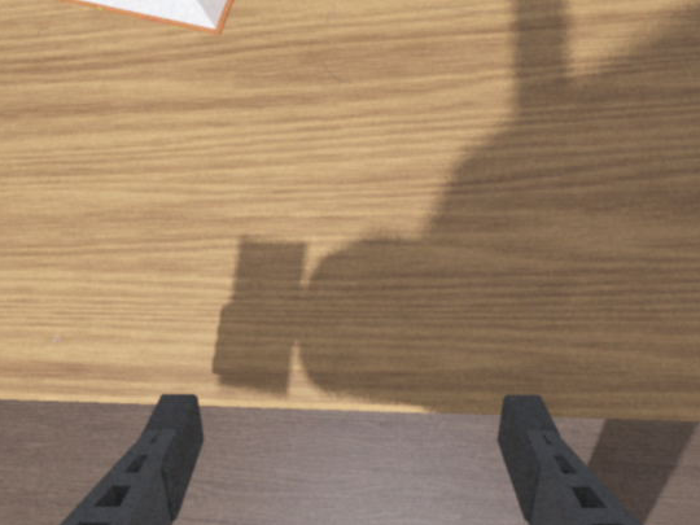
Less than 6.6cm from the camera: is that where point [201, 287] is? Write 1 for yes and 0 for no. 0
I want the depth gap: how far behind point [179, 279] is point [642, 434]? 62.5cm
Which is farther away in this picture, point [608, 460] or point [493, 69]? Point [608, 460]
Report the depth value at point [122, 284]. 16.5cm
What is the depth value of point [698, 390]? 13.6cm
